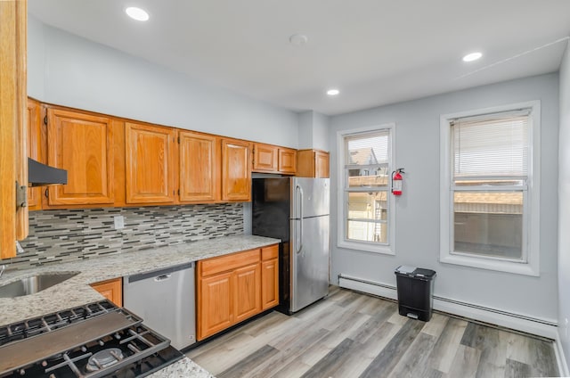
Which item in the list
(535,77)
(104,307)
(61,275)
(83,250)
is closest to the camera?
(104,307)

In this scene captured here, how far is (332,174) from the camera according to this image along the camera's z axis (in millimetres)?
4492

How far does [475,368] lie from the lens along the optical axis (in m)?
2.41

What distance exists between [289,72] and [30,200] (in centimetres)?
237

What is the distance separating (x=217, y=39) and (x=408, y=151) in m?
2.73

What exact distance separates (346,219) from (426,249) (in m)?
1.21

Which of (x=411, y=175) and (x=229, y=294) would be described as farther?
(x=411, y=175)

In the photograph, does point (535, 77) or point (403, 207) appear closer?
point (535, 77)

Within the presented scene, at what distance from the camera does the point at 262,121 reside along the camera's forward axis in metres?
3.83

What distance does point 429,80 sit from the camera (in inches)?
121

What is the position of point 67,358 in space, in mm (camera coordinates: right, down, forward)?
(-726, 566, 944)

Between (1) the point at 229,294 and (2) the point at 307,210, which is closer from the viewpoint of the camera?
(1) the point at 229,294

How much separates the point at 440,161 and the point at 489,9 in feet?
6.31

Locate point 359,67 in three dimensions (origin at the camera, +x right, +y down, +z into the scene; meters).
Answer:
(0.72, -1.17, 2.73)

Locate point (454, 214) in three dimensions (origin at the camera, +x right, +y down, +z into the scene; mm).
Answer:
(2089, 313, 3486)

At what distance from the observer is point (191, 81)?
3.04m

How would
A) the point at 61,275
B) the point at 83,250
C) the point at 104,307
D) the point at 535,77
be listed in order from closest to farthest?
the point at 104,307, the point at 61,275, the point at 83,250, the point at 535,77

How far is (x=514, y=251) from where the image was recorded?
3127mm

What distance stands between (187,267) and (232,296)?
0.67 metres

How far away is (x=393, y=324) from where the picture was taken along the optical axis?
322 cm

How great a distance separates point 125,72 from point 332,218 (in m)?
3.29

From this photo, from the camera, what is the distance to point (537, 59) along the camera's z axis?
2555mm

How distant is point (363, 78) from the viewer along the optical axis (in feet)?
9.90
